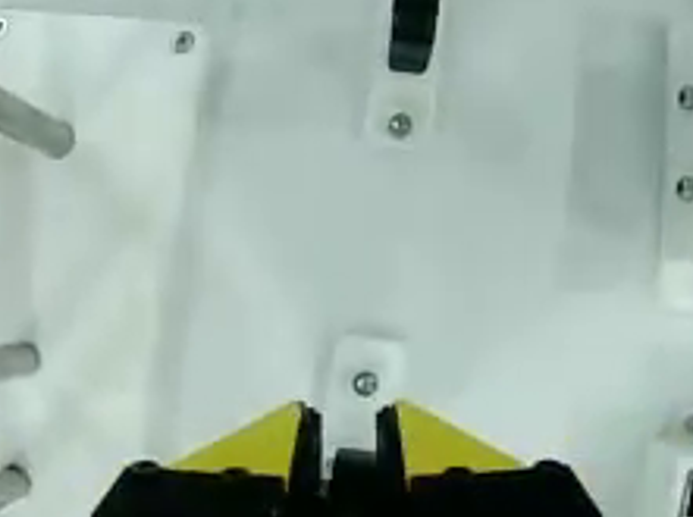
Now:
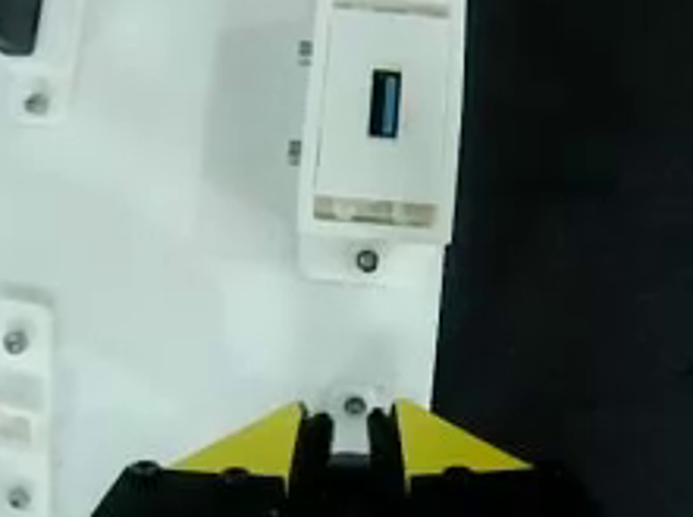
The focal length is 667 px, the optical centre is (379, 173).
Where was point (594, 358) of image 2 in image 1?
out of view
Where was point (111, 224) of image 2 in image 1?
[475, 252]
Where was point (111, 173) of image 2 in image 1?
[475, 202]
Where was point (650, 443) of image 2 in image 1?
out of view
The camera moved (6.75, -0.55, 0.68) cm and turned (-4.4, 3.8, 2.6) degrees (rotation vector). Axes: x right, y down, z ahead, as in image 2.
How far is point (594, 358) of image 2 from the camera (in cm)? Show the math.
Match in image 1: out of view, so can't triangulate
Depth by eye ≈ 14.8 cm
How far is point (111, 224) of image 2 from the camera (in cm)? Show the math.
Match in image 1: (475, 252)
Lens distortion: too large to triangulate
Depth by eye ≈ 13.2 cm
